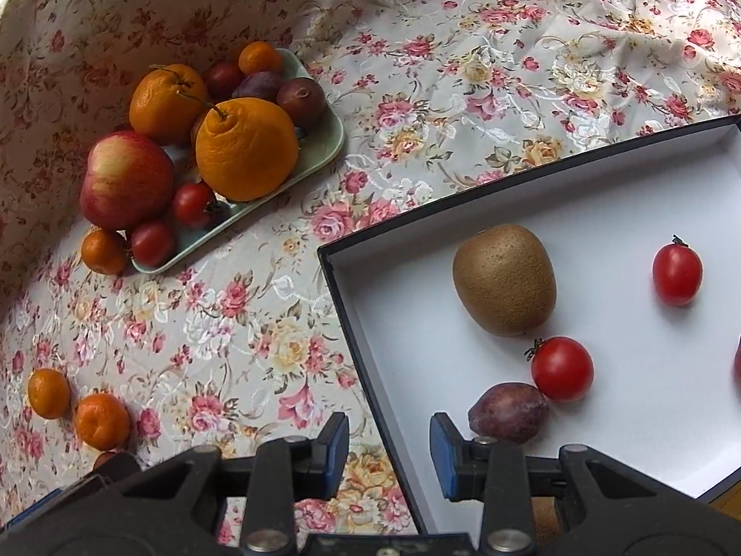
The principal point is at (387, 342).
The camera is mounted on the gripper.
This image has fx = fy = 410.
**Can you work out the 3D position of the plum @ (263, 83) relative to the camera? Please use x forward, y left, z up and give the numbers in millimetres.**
(256, 93, 174)

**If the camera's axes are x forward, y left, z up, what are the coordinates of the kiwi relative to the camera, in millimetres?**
(195, -55, 23)

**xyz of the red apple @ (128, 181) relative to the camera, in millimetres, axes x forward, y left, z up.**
(224, 176, 94)

